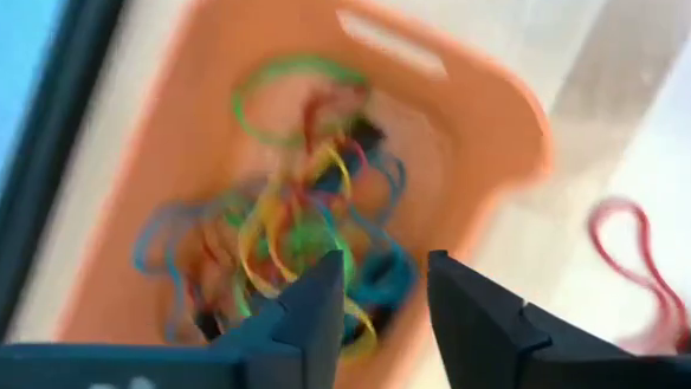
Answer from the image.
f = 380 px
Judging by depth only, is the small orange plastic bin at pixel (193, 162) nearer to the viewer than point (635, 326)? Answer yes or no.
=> yes
